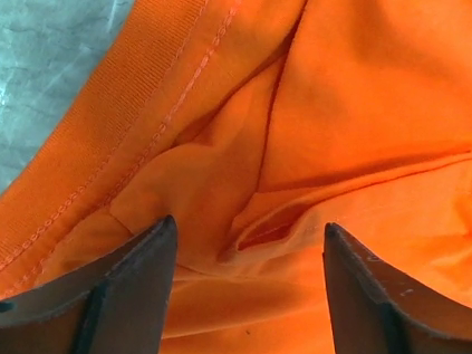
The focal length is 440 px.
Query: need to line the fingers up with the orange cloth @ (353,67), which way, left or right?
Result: The answer is right.
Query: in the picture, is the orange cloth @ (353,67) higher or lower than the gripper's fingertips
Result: In the picture, the orange cloth @ (353,67) appears higher than the gripper's fingertips.
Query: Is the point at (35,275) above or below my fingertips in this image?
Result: The point at (35,275) appears below the fingertips in the image.
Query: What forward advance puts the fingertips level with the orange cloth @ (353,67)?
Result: Approximately 1.9 in.
